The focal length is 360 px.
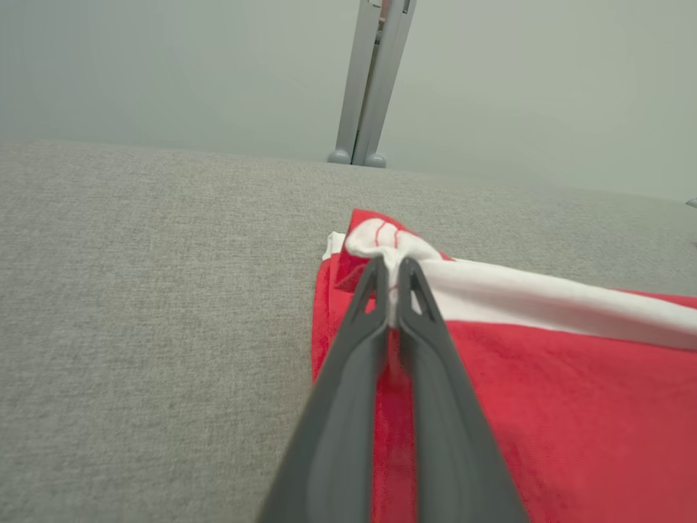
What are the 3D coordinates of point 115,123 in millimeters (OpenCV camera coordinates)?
(-346, -206, 543)

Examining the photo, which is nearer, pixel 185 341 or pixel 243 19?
pixel 185 341

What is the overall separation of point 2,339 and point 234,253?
0.102 meters

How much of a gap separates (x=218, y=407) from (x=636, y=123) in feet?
3.023

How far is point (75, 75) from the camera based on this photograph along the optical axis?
0.492 metres

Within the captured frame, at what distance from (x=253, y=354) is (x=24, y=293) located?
10.8cm

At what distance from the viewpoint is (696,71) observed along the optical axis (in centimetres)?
61.0

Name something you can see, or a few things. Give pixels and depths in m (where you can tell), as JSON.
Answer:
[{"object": "white band", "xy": [389, 250]}, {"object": "metal post", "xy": [388, 86], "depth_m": 0.565}]

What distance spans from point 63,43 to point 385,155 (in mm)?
489

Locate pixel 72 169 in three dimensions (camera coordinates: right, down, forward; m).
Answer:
(-0.186, -0.062, 0.248)

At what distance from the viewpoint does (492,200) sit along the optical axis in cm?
32.4

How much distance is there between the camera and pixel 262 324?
0.175 m

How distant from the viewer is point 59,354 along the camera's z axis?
150 mm

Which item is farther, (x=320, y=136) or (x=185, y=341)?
(x=320, y=136)

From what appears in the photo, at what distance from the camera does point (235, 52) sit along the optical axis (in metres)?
0.500

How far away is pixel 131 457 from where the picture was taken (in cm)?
12.8

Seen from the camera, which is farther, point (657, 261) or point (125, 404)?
point (657, 261)

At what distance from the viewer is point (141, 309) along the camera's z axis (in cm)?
17.0
